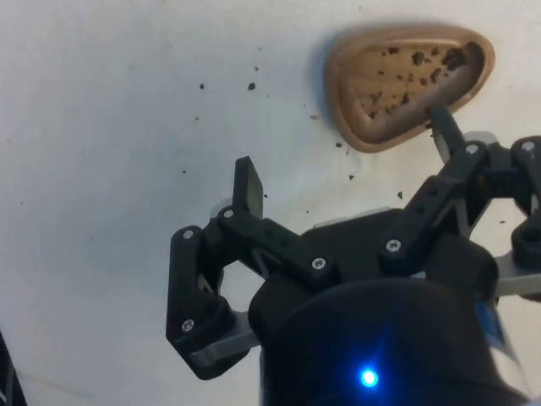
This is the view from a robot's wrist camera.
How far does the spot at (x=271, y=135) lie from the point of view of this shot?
0.345 m

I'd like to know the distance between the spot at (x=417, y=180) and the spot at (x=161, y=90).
0.184 m

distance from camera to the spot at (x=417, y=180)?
0.360 m

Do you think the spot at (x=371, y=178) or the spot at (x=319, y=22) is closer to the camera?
the spot at (x=319, y=22)

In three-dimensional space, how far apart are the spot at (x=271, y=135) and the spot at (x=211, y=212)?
0.069 m

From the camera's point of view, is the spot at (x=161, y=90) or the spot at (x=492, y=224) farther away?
the spot at (x=492, y=224)

